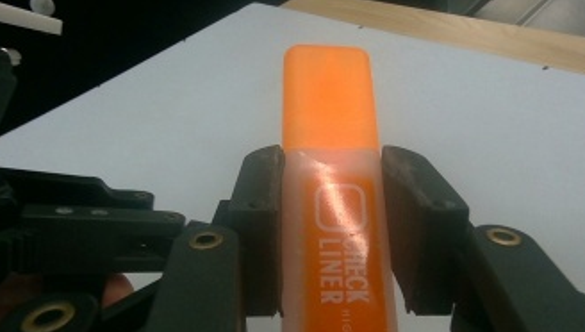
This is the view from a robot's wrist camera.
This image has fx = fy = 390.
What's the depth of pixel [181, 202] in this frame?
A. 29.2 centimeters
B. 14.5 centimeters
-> A.
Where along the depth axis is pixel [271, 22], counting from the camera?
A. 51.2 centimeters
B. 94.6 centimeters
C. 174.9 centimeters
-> A.
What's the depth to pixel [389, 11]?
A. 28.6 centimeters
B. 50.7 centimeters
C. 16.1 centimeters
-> B.
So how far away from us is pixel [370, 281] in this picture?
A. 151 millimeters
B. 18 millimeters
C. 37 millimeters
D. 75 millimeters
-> D.
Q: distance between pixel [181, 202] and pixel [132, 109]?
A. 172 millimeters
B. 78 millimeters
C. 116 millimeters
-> A.
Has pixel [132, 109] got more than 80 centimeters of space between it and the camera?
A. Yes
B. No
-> B.
